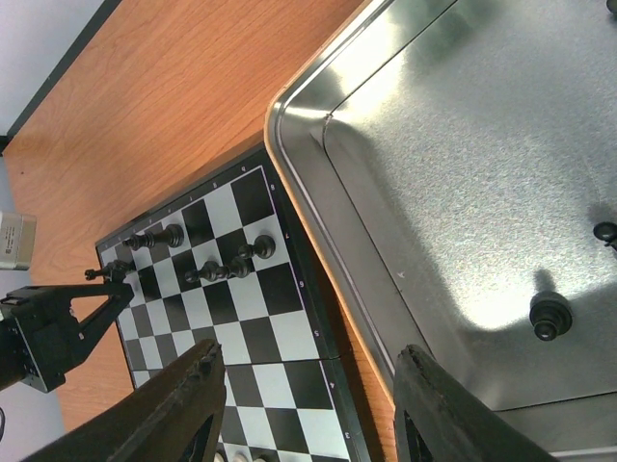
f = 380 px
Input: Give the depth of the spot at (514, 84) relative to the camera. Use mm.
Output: 164 mm
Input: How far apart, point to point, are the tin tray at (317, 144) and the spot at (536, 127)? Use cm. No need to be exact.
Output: 11 cm
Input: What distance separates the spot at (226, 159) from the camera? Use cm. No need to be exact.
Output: 28 cm
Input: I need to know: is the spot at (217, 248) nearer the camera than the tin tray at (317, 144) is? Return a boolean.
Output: False
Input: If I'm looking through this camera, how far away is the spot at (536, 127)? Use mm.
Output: 162 mm
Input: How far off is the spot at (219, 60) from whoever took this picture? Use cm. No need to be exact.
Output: 27 cm
